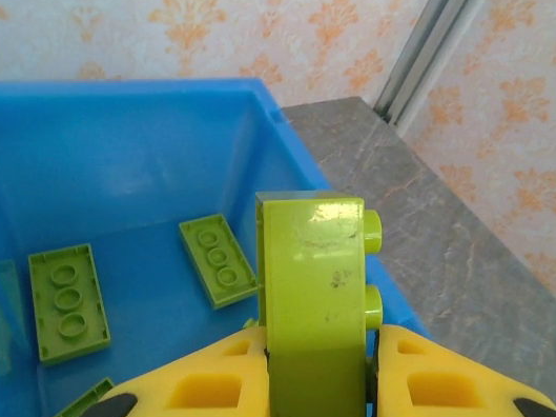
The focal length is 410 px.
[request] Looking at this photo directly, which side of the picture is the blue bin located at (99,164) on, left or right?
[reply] left
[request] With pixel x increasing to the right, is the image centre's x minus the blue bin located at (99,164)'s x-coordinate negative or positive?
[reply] positive
